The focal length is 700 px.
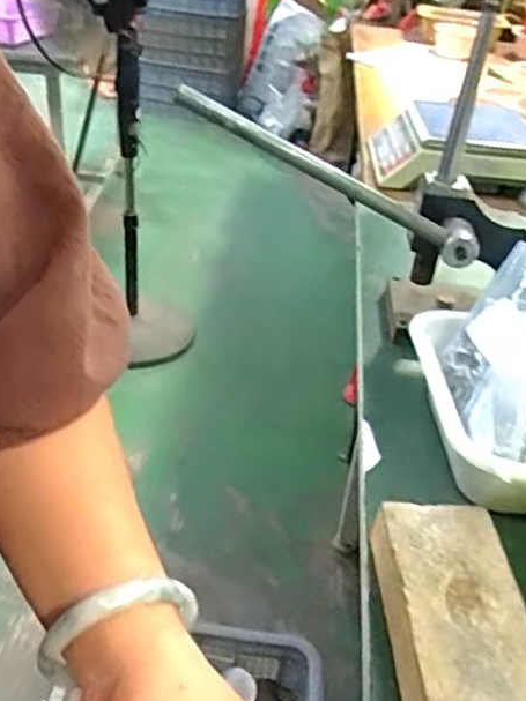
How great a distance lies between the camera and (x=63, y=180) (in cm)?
26.8

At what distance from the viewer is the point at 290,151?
69.6 cm

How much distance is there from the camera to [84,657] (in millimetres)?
275

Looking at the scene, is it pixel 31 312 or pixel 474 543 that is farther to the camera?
pixel 474 543

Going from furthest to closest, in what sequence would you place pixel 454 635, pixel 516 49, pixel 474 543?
pixel 516 49
pixel 474 543
pixel 454 635

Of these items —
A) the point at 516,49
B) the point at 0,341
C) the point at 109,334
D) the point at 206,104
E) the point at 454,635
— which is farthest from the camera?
the point at 516,49

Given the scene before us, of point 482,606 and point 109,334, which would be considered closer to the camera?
point 109,334

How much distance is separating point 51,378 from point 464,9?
261.7 cm

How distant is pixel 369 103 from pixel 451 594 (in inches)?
60.61

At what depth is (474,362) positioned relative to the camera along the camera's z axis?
0.65m

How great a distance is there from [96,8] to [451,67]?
116.4 cm

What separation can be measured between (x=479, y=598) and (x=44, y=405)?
35.0 cm

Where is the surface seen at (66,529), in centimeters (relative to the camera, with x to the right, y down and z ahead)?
(-8.3, 7.6, 29.3)

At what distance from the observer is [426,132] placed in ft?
4.12

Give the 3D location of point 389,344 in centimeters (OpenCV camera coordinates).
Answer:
(14.9, -0.7, 82.8)

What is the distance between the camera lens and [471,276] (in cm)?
88.8

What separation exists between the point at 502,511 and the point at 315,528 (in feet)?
3.27

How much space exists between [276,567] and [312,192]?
1673 mm

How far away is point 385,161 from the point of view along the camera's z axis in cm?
132.5

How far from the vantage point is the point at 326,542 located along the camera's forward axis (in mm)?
1526

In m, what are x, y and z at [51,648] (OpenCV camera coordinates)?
(-0.085, 0.119, 0.278)

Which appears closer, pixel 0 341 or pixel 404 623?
pixel 0 341

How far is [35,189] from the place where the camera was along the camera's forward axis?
0.27 meters
